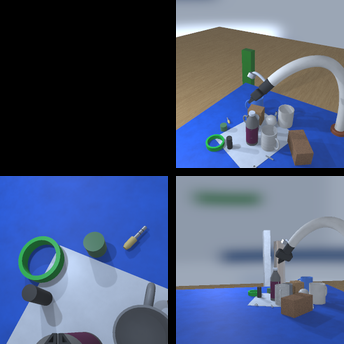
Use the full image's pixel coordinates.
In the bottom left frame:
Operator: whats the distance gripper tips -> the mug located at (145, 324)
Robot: 22.4 cm.
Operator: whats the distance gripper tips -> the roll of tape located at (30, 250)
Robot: 30.3 cm.
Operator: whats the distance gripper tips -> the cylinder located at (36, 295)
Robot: 18.9 cm.
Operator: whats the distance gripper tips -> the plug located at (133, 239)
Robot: 26.8 cm.
